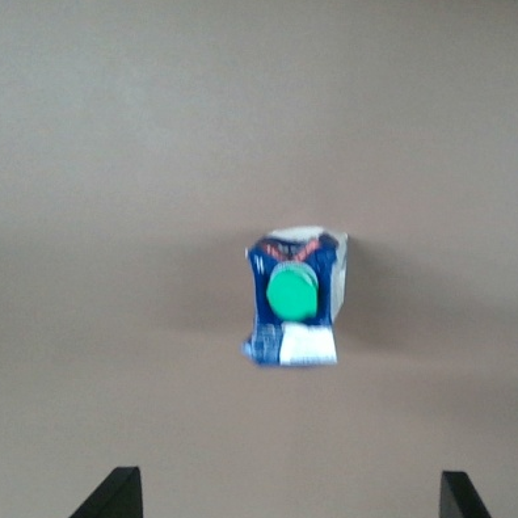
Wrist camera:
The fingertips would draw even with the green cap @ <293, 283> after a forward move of 15.7 centimetres.
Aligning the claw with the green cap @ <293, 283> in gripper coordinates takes 1.0 centimetres to the left and 5.1 centimetres up.
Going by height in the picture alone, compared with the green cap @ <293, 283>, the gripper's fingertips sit lower.
